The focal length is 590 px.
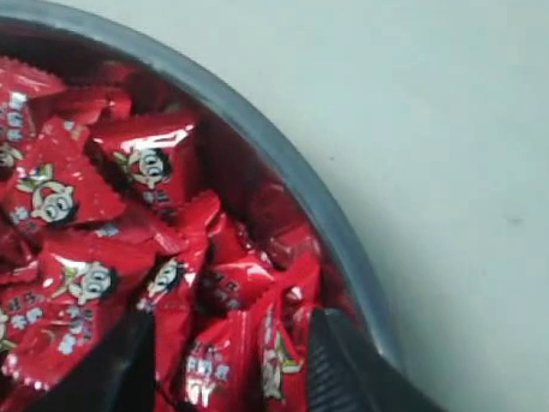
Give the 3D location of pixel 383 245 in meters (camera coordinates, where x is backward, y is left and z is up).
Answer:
(-0.187, -0.034, -0.012)

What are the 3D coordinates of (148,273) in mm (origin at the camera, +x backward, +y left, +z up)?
(-155, 33, -18)

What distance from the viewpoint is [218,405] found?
0.147 metres

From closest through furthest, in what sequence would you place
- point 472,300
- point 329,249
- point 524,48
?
point 329,249, point 472,300, point 524,48

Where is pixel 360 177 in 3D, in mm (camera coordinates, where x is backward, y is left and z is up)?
(-191, -28, 9)

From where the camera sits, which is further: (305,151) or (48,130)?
(305,151)

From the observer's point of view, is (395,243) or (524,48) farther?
(524,48)

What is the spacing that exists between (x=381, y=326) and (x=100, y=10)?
136 mm

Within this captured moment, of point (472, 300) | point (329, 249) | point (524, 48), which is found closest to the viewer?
point (329, 249)

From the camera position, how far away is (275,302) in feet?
0.498

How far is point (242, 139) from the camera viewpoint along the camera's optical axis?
0.152 meters

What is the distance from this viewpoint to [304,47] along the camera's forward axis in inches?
7.86

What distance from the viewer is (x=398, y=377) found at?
0.300 feet

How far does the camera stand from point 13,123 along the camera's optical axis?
6.19 inches

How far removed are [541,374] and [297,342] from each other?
82 millimetres

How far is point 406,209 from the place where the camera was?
190 millimetres

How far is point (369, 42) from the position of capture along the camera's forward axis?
0.203 metres

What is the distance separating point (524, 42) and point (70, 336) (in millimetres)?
174

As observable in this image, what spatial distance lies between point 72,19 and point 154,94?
0.028 metres

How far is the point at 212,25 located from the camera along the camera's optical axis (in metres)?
0.198

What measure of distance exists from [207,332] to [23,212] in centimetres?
5.8

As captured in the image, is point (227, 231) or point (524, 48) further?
point (524, 48)

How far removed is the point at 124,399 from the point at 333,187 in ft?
0.376
